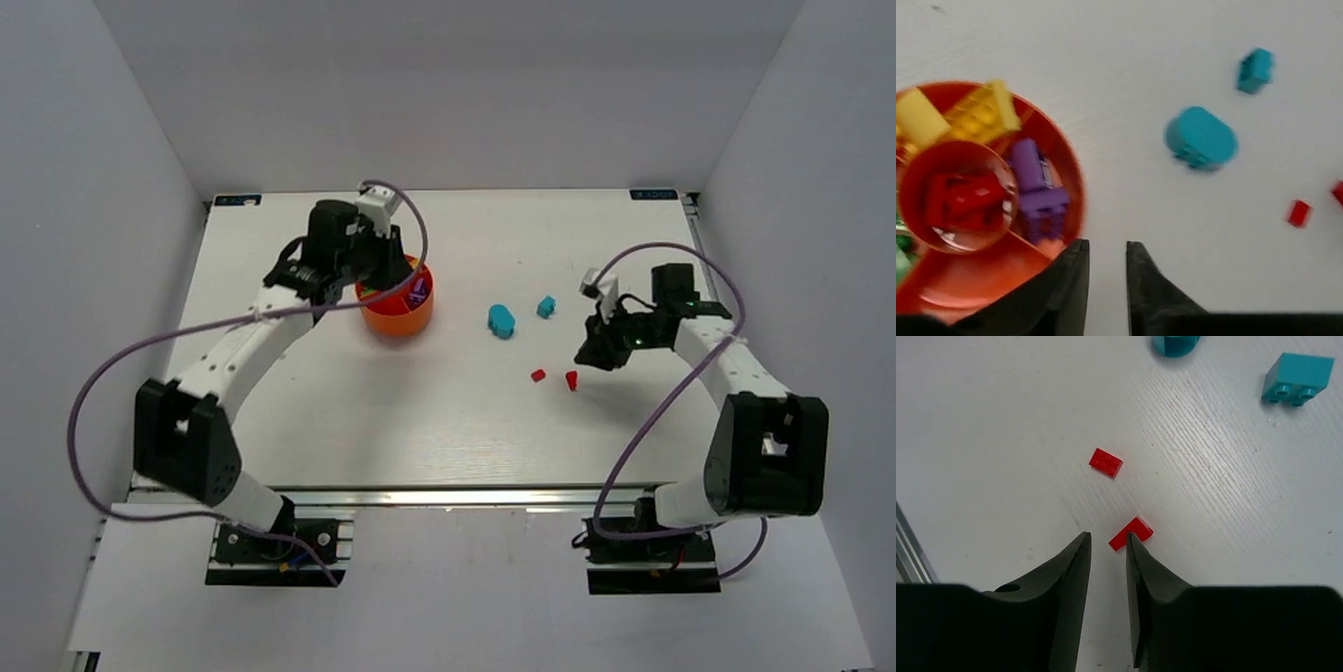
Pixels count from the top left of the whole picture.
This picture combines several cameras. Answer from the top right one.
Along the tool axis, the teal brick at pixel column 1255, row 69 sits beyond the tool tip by 26.4 cm.
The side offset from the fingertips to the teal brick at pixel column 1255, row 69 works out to 13.1 cm to the right.
